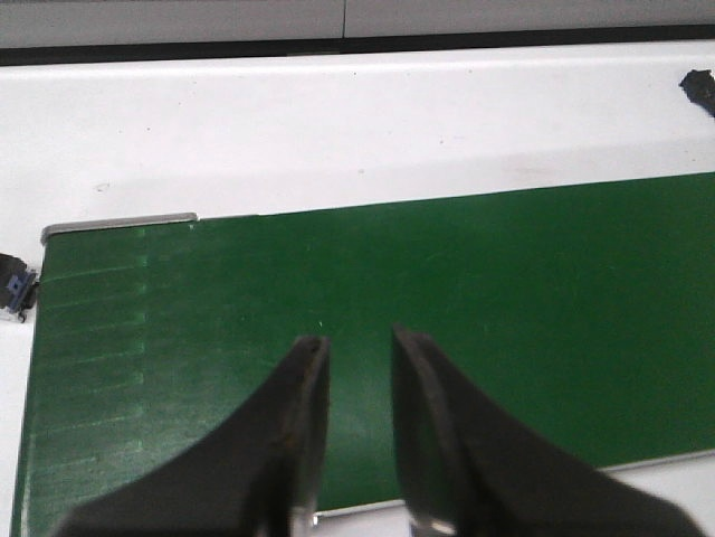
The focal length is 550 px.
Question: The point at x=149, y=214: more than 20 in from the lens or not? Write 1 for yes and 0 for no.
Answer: 0

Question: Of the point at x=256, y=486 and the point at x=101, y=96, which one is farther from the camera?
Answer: the point at x=101, y=96

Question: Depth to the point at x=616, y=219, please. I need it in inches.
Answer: 12.4 in

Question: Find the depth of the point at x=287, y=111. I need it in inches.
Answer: 16.8 in

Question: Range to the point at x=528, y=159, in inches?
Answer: 16.5 in

